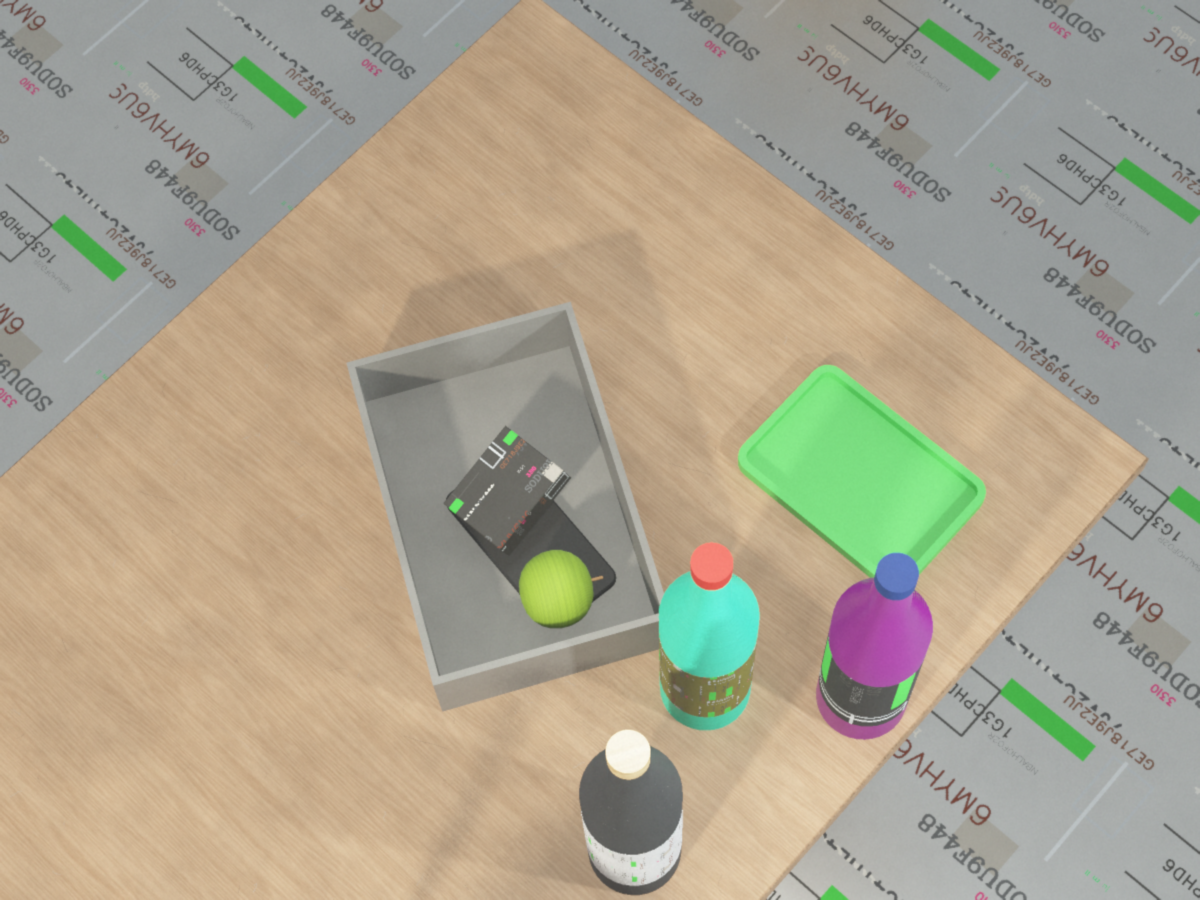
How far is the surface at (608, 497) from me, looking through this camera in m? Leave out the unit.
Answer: 1.82
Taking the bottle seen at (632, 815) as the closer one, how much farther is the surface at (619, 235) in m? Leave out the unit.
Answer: 0.43
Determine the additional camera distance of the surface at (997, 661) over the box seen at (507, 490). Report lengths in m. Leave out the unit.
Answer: 0.91
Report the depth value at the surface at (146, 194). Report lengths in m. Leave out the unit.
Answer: 3.00
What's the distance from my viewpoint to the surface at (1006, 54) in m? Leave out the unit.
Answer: 3.04
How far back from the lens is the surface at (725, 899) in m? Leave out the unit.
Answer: 1.69
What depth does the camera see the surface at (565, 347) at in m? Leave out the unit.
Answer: 1.88
